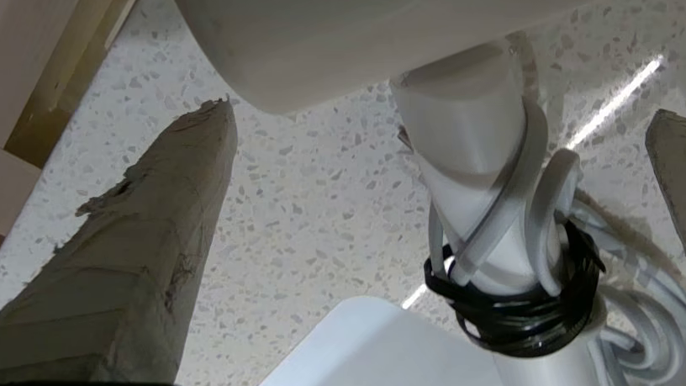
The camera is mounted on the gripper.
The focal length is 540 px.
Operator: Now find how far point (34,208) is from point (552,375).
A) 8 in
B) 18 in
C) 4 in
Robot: A) 8 in
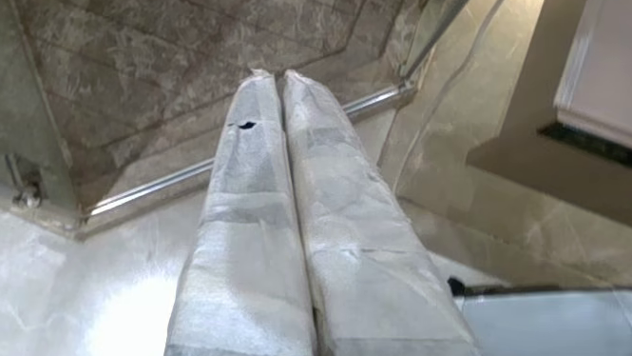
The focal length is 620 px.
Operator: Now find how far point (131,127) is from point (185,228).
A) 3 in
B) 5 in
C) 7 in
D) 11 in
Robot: C) 7 in
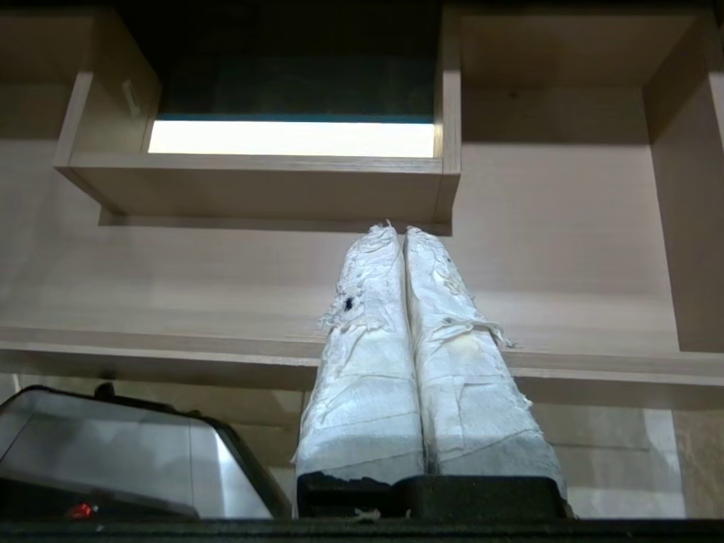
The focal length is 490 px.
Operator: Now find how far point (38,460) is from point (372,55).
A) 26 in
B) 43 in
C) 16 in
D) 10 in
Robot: A) 26 in
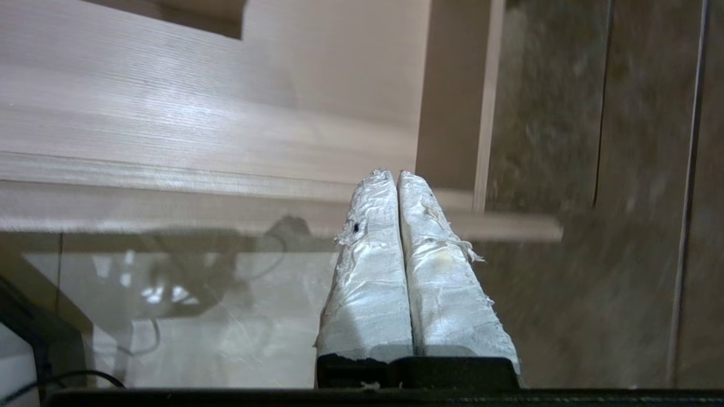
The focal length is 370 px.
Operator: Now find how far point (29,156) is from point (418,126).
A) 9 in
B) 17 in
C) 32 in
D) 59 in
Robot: B) 17 in
